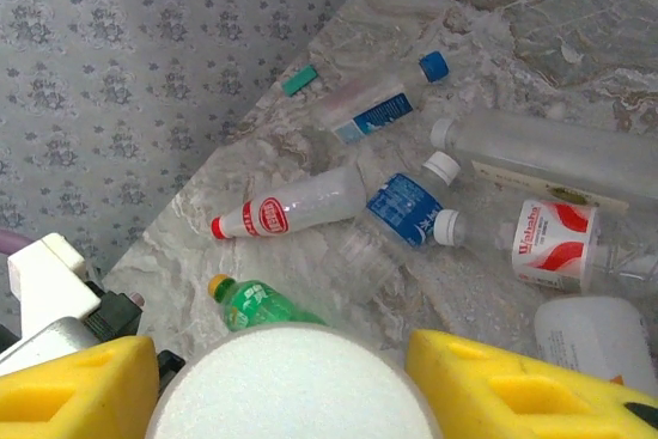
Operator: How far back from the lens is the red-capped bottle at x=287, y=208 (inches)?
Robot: 20.5 inches
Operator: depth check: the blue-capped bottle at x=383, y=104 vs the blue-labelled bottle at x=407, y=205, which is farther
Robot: the blue-capped bottle
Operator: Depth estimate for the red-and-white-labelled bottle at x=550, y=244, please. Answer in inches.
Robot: 13.6 inches
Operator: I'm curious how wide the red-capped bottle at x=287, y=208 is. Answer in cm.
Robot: 5.1 centimeters
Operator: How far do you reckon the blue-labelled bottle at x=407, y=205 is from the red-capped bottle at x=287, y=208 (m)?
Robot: 0.143 meters
